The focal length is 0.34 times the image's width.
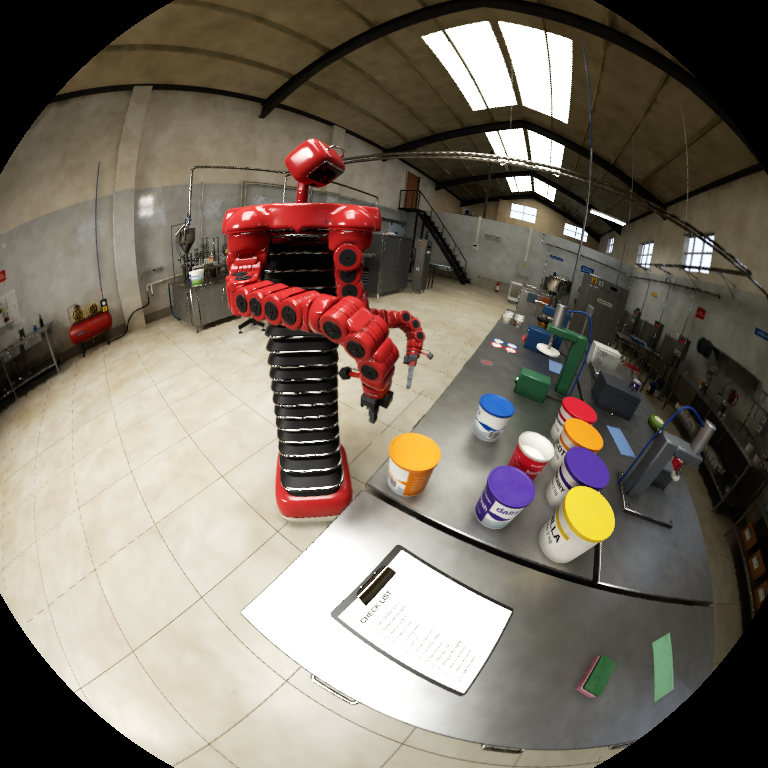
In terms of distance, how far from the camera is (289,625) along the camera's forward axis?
329 millimetres

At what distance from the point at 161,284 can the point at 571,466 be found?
21.449ft

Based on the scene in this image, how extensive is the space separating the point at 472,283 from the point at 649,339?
7742mm

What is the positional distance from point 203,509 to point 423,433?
57.78 inches

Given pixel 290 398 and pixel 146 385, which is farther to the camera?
pixel 146 385

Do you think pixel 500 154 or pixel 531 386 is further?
pixel 500 154

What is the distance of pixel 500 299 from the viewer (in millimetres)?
8421

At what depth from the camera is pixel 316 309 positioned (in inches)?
19.01

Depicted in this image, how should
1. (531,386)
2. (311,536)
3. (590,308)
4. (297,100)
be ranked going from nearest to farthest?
(531,386), (311,536), (590,308), (297,100)

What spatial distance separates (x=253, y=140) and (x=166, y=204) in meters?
2.645

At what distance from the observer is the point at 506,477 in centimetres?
56.3

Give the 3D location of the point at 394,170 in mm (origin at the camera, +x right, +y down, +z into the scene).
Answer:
(442, -8983, 8549)

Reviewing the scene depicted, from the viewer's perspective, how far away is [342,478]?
1.358 m

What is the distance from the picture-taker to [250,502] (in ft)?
4.566

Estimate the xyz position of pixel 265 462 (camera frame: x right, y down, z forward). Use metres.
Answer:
(-0.843, 0.558, 1.690)

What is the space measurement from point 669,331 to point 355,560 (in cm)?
824.6

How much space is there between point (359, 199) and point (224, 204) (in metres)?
5.180

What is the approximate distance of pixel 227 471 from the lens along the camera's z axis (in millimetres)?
1553

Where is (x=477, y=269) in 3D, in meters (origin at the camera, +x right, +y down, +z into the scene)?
(4.050, -4.960, 10.198)

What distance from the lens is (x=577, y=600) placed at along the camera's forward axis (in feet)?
1.163

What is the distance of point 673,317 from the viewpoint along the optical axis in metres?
3.595

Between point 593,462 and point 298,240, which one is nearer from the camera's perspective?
point 593,462

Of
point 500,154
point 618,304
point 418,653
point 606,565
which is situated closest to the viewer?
point 418,653
